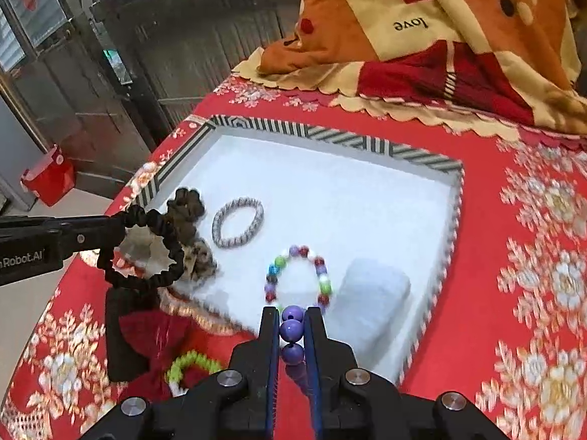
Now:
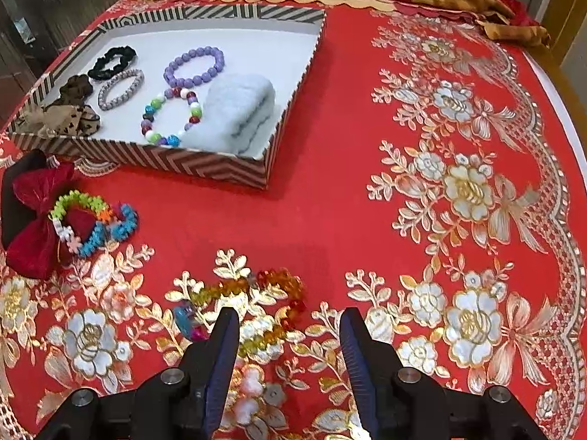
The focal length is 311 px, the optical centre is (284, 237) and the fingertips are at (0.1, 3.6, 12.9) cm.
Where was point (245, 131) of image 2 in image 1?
[379, 339]
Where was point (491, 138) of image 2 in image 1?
out of view
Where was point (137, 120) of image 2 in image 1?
[260, 276]
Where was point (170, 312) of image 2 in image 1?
out of view
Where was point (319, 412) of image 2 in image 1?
out of view
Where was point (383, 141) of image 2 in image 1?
[500, 341]
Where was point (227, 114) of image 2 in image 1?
[365, 329]
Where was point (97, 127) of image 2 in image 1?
[214, 272]
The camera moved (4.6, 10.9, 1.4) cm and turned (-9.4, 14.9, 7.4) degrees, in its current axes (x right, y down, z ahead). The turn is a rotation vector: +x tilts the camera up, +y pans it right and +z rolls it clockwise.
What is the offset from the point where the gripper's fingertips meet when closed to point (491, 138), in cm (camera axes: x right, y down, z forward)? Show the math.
In image 1: out of view, so can't triangulate
Depth ≈ 24.0 cm
Right of the camera ≈ 20.0 cm
Down from the camera ≈ -9.6 cm
From the fingertips = (right, down, depth) − fingertips = (20.0, -9.6, 24.0) − (0.1, 3.6, 12.9) = (19.9, -13.2, 11.1) cm
If I closed now, would that point be between the fingertips? no
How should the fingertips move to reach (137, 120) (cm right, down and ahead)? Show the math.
In image 1: (260, 276)
Lens distortion: too large to triangulate
Depth ≈ 25.8 cm
Right of the camera ≈ -14.0 cm
Down from the camera ≈ -11.3 cm
From the fingertips = (right, down, depth) − fingertips = (-14.0, -11.3, 25.8) − (0.1, 3.6, 12.9) = (-14.1, -14.9, 12.9) cm
If I closed now, would that point be between the fingertips? no
